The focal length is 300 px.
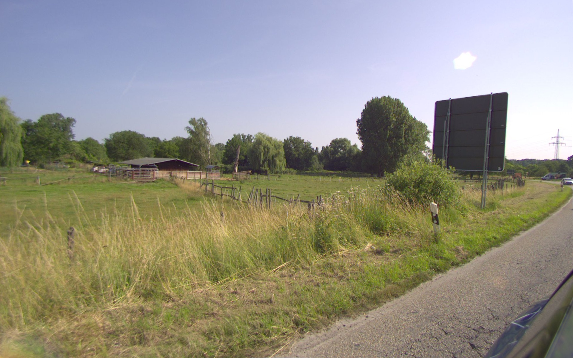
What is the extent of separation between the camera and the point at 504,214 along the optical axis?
11741 millimetres

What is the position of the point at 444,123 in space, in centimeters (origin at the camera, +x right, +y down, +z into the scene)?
(824, -258, 1513)

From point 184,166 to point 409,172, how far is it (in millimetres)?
56816

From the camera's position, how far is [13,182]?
38.9 m

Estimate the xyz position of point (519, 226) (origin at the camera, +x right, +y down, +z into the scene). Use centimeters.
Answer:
(675, 140, 845)

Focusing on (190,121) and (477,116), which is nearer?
(477,116)

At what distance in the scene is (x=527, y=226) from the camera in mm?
8886

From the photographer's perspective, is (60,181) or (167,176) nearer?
(60,181)

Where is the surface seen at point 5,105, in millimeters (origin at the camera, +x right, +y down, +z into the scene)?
(-41039, -9999, 43899)

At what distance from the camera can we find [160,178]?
51265 millimetres

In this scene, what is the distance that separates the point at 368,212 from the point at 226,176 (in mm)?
64809

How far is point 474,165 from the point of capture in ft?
46.2

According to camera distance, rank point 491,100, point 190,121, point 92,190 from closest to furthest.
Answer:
point 491,100, point 92,190, point 190,121

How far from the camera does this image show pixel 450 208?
34.5 ft

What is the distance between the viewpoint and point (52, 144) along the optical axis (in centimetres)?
7882

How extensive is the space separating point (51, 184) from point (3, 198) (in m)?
16.8

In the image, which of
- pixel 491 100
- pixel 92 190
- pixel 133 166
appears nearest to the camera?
pixel 491 100

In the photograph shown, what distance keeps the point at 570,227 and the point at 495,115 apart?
5.98 metres

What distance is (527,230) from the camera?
8.49 meters

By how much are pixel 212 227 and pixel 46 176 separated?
47.9 m

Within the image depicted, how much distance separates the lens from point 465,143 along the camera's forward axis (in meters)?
14.3

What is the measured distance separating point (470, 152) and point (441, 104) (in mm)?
2730

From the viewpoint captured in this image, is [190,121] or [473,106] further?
[190,121]
